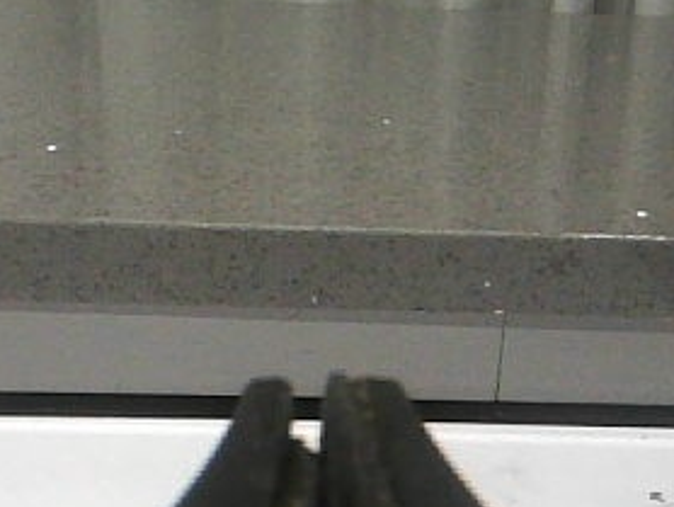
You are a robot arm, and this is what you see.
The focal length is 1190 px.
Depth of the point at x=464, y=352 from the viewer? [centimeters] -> Close to 55.5cm.
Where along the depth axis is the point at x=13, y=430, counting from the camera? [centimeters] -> That's 53.9cm.
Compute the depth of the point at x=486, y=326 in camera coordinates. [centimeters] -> About 54.7cm from the camera.
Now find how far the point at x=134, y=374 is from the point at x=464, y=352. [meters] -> It's about 0.153m.
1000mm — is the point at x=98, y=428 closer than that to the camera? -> yes
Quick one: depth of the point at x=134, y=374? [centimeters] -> Approximately 55.6cm.
